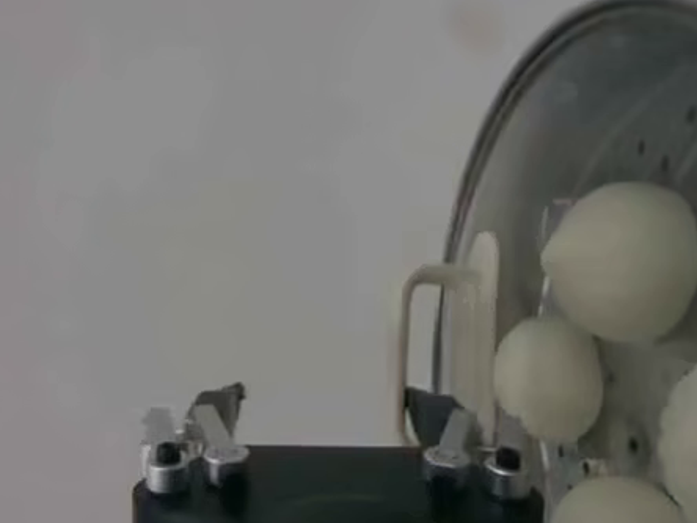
Q1. Give a pixel on any buns, and its distance along the optical axis in millimetres.
A1. (624, 261), 234mm

Q2. Along the viewing direction, how far away is point (132, 211)? [millimetres]
A2. Maybe 557mm.

Q3. What's the distance from my viewpoint to point (346, 412)? [millimetres]
A3. Around 553mm.

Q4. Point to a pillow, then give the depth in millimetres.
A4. I'd need a view that shows the pillow, and this one doesn't.

